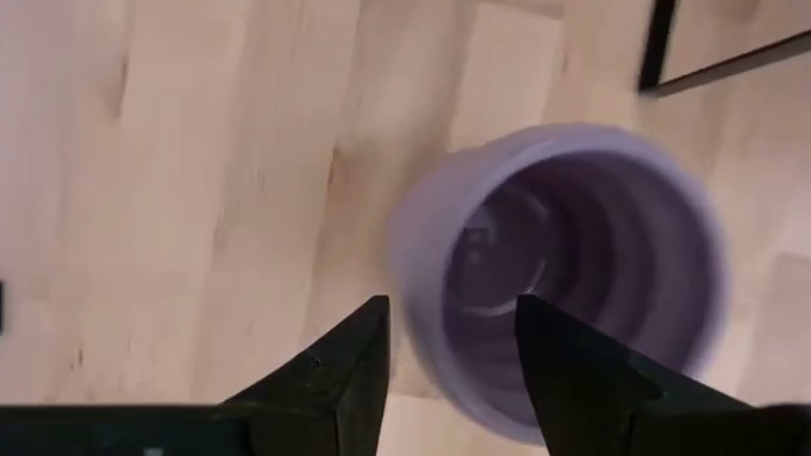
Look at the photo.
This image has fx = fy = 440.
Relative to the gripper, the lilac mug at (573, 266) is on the right.
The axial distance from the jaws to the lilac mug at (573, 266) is 0.067 m.
